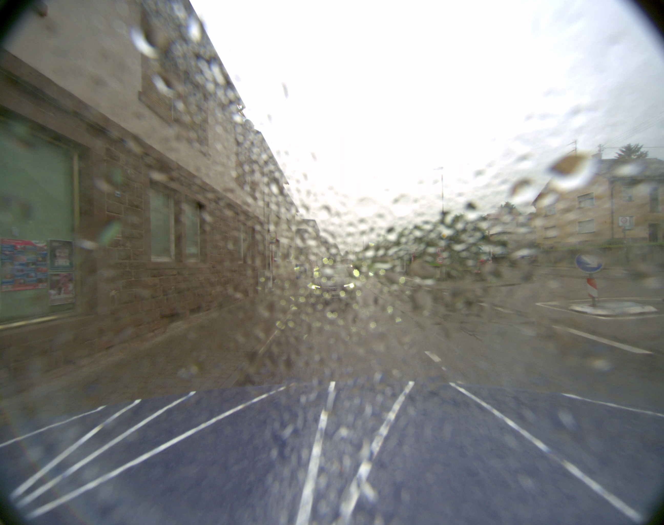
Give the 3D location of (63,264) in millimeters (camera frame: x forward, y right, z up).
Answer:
(3192, -3700, 10)

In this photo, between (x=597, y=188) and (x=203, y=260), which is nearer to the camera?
(x=203, y=260)

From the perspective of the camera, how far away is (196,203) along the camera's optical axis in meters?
6.14

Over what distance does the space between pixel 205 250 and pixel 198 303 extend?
148cm

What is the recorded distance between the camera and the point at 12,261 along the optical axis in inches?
107

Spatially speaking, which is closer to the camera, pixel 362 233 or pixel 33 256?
pixel 33 256

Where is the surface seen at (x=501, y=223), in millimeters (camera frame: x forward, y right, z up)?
(40424, 29118, 7123)

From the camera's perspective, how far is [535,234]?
35.2 metres

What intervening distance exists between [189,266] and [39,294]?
3151mm

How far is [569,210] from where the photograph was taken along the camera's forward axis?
26125 millimetres

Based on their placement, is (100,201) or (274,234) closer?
(100,201)

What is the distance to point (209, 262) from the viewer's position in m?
6.68

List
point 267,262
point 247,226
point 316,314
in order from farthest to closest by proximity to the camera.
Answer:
point 267,262
point 247,226
point 316,314

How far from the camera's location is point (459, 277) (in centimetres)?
1673

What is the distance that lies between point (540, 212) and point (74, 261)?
134ft

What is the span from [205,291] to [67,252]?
3.18 meters

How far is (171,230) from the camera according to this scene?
5294 mm

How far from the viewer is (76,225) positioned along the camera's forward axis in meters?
3.33

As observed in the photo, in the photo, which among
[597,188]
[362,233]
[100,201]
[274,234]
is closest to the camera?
[100,201]

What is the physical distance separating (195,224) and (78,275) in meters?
3.44

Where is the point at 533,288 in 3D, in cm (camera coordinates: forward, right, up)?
(1106, 950, -109)

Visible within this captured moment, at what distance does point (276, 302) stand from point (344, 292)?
9.71 ft

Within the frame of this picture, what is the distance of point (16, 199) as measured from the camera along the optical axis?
2.78 m
